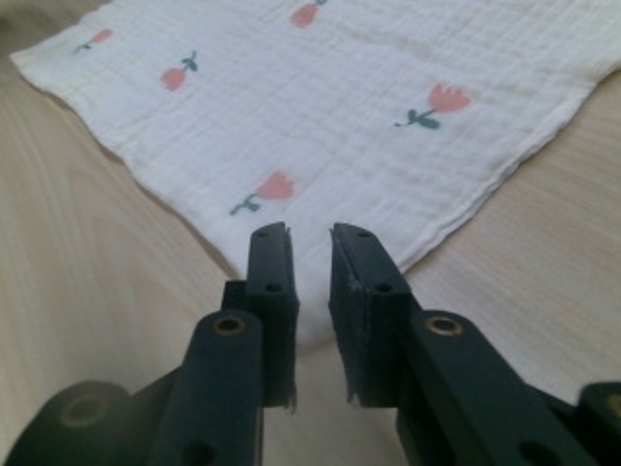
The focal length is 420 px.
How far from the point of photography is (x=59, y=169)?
0.198m

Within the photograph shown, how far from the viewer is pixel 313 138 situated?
17.3 centimetres

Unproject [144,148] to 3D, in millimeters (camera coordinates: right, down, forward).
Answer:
(-78, -40, 192)

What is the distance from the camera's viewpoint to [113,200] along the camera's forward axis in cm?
17.8

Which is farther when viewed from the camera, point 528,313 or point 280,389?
point 528,313

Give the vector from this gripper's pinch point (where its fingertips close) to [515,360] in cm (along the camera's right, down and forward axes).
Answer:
(5.5, 2.5, 0.2)

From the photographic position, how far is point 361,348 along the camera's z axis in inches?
3.01

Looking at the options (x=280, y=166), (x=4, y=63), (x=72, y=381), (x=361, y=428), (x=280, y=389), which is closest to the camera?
(x=280, y=389)

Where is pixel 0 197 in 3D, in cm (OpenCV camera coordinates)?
(-15.6, -1.8, 19.7)

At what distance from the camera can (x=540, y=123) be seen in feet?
0.505

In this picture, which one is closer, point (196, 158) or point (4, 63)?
point (196, 158)

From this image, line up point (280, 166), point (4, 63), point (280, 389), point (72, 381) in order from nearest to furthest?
point (280, 389)
point (72, 381)
point (280, 166)
point (4, 63)

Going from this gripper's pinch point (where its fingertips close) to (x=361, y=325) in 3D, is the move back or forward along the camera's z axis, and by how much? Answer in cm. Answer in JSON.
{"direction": "back", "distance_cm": 3.7}

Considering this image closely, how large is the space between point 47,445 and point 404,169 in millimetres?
134

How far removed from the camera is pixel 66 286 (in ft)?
0.519

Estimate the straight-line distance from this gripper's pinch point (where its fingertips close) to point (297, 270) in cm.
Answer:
2.0

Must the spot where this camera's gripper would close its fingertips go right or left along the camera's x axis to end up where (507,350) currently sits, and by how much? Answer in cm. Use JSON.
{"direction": "right", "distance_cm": 5.3}

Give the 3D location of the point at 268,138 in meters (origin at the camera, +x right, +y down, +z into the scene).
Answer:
(-0.018, -0.040, 0.178)

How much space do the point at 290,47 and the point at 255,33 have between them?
0.090 ft

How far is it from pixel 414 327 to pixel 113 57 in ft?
0.824

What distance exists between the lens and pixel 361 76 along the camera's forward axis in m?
0.187

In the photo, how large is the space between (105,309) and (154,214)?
43 mm

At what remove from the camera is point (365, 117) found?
0.567 feet

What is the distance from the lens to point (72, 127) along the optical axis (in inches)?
8.48

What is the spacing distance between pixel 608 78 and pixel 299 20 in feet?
0.456

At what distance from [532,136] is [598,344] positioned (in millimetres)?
72
